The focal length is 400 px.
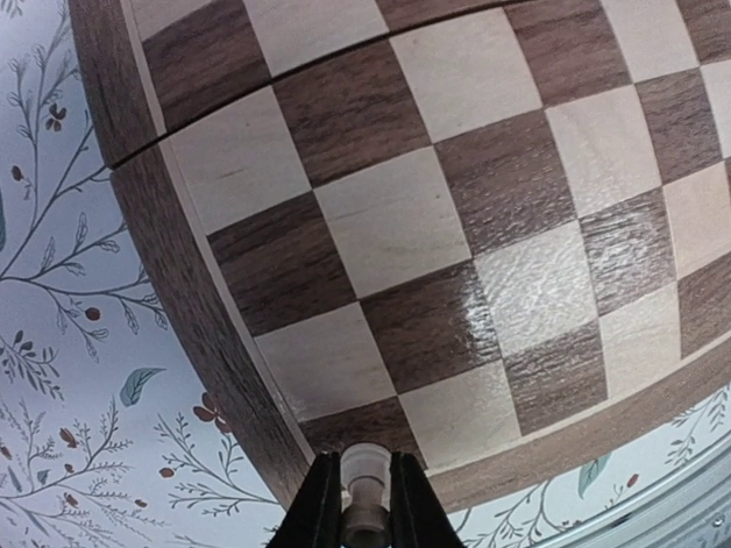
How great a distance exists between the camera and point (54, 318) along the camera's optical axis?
0.134m

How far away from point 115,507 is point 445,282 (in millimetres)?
208

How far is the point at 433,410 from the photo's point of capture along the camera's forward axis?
0.107 metres

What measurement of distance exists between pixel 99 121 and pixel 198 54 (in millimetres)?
36

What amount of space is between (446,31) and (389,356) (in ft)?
0.275

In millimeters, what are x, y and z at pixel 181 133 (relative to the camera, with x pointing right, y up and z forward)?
(-48, 36, 91)

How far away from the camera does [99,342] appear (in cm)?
13.5

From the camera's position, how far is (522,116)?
8.7 cm

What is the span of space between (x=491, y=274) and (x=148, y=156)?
0.313ft

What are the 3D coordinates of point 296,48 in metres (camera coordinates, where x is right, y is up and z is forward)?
(-0.017, 0.055, 0.085)

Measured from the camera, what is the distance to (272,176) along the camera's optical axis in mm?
93

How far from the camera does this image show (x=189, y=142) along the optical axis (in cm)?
9.1

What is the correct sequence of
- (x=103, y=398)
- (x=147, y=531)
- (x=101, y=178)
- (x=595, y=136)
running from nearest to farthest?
1. (x=595, y=136)
2. (x=101, y=178)
3. (x=103, y=398)
4. (x=147, y=531)

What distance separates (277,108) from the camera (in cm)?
8.9

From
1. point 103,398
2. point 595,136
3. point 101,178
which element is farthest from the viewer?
point 103,398

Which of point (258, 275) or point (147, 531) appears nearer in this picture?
point (258, 275)

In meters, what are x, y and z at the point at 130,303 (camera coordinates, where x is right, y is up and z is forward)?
(-0.087, -0.011, 0.130)

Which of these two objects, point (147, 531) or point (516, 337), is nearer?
point (516, 337)

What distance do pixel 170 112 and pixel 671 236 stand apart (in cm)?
14.4

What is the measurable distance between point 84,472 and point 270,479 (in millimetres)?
129

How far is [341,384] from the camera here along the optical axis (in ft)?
0.346

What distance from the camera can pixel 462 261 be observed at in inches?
3.79

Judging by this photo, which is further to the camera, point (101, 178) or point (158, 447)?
point (158, 447)
